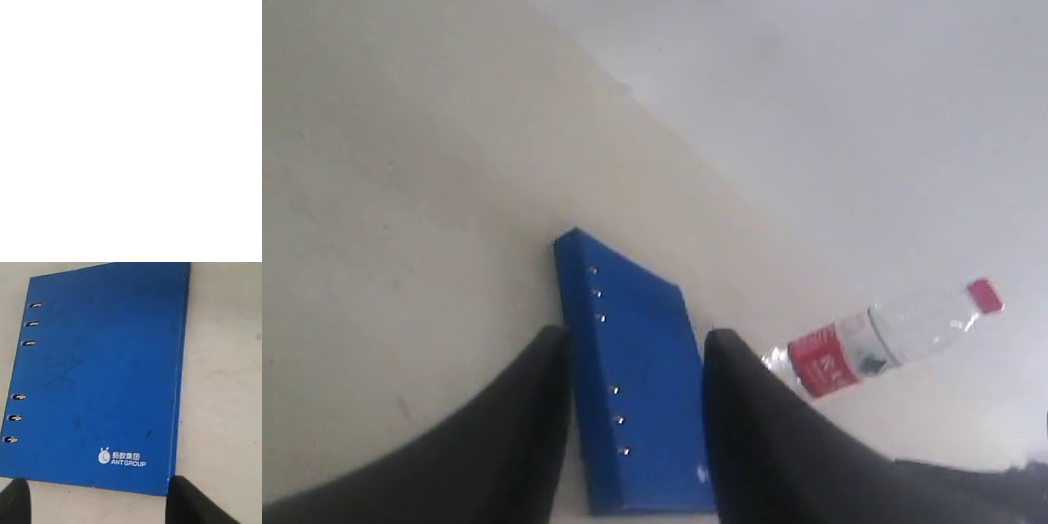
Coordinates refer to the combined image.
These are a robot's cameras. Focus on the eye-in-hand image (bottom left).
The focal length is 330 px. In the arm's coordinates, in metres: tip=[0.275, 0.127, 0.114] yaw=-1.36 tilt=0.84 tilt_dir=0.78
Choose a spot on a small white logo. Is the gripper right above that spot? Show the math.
Small white logo: at (122, 458)
Going straight down, the gripper lands at: (190, 512)
Error right in the image ≈ -0.038 m
Error up in the image ≈ 0.036 m
Image right, in the arm's axes = (cos(yaw), sin(yaw)) = (cos(-1.36), sin(-1.36)) = (0.209, -0.978)
Image up, in the arm's axes = (-sin(yaw), cos(yaw)) = (0.978, 0.209)
Move = error right × image right + error up × image up = -0.038 × (0.209, -0.978) + 0.036 × (0.978, 0.209) = (0.027, 0.045) m
Target = tip + move = (0.275, 0.127) + (0.027, 0.045) = (0.302, 0.172) m
Distance to move = √(0.027² + 0.045²) = 0.052 m
Lined up (within 0.02 m)? 0.052 ≥ 0.02, so no
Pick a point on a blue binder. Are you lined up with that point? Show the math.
Blue binder: at (98, 377)
Going straight down, the gripper lands at: (190, 512)
Error right in the image ≈ -0.057 m
Error up in the image ≈ 0.100 m
Image right, in the arm's axes = (cos(yaw), sin(yaw)) = (cos(-1.36), sin(-1.36)) = (0.209, -0.978)
Image up, in the arm's axes = (-sin(yaw), cos(yaw)) = (0.978, 0.209)
Move = error right × image right + error up × image up = -0.057 × (0.209, -0.978) + 0.100 × (0.978, 0.209) = (0.086, 0.077) m
Target = tip + move = (0.275, 0.127) + (0.086, 0.077) = (0.361, 0.204) m
Distance to move = √(0.086² + 0.077²) = 0.115 m
Lined up (within 0.02 m)? 0.115 ≥ 0.02, so no
